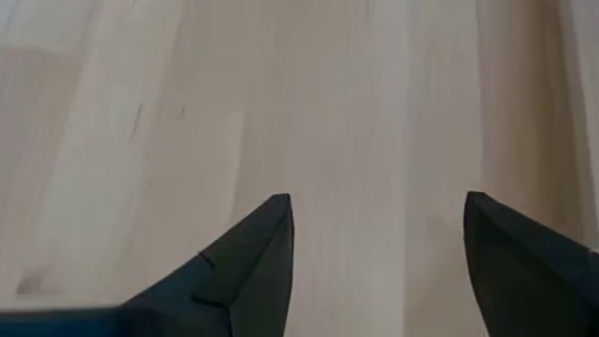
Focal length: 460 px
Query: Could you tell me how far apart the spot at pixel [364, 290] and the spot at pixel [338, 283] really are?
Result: approximately 14 mm
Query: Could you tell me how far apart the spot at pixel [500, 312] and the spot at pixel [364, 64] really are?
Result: approximately 211 mm
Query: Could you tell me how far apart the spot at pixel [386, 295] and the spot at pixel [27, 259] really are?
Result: approximately 177 mm
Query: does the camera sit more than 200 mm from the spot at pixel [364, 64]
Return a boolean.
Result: true
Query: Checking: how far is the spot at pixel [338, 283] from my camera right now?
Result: approximately 238 mm
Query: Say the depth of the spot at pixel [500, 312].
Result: approximately 85 mm
